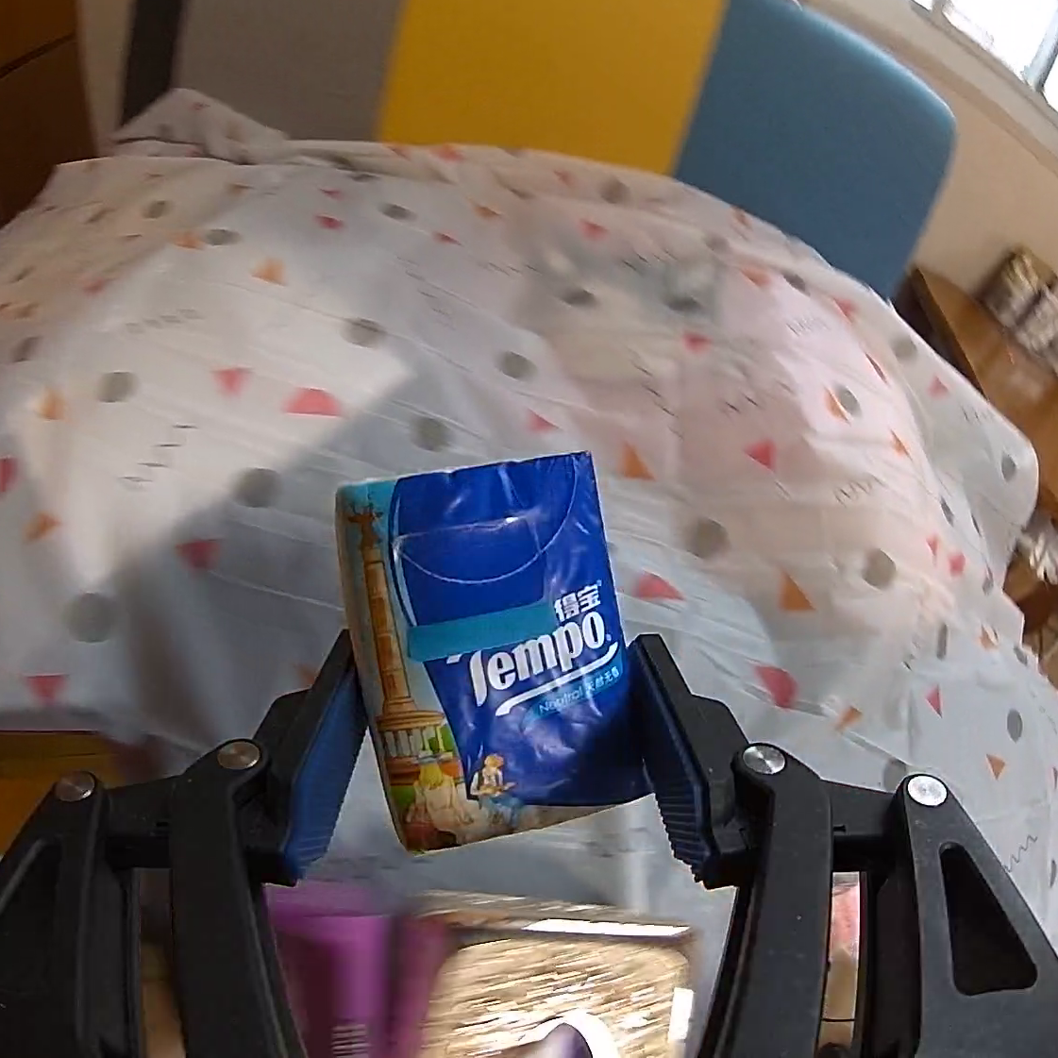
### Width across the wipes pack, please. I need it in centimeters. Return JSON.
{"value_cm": 4.7}

